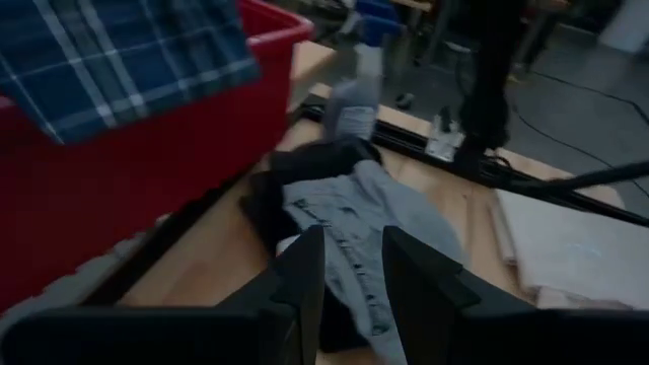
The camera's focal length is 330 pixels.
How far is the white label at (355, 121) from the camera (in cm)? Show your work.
Actual span: about 6.3 cm
Endpoints: (340, 119), (373, 124)
Span in the image = sqrt((373 - 340)^2 + (124 - 119)^2) = 33 px
Depth = focal length * actual span / span in the image = 330 * 6.3 / 33 = 63.0 cm
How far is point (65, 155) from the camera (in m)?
0.271
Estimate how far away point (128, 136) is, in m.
0.311
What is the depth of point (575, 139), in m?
3.002
